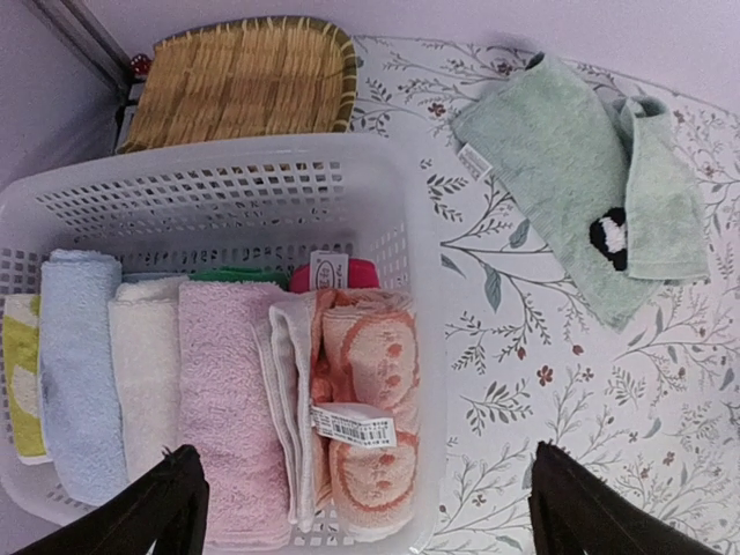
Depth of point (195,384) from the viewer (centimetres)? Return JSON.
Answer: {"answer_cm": 18.9}
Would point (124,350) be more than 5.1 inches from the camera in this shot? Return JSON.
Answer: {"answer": true}
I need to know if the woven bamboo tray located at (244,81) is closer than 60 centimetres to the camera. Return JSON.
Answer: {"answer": true}
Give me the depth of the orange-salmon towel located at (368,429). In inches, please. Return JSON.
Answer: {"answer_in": 6.0}
